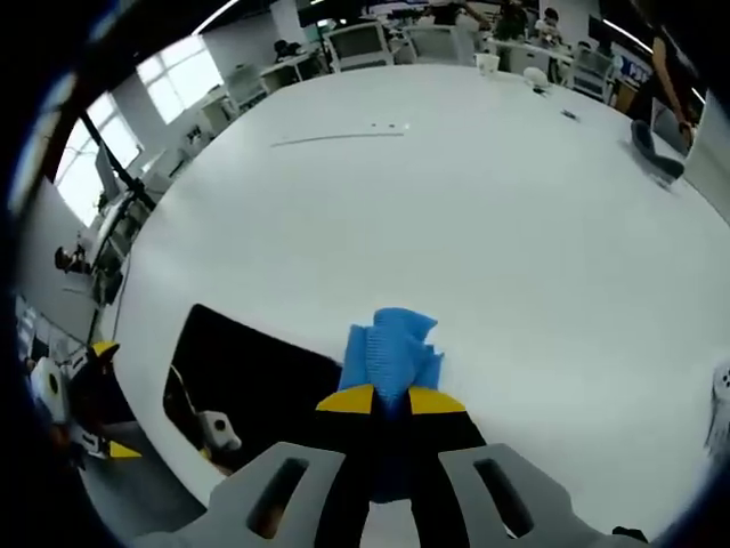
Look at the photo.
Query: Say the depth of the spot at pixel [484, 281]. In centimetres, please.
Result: roughly 20 cm
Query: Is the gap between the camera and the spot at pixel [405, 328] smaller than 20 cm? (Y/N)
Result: Y
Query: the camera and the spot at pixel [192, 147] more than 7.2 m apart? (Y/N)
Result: N
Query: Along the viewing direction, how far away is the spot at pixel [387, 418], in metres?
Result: roughly 0.09 m
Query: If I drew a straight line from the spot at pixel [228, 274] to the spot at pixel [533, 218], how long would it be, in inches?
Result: roughly 14 in
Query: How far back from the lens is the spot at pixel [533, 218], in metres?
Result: roughly 0.22 m
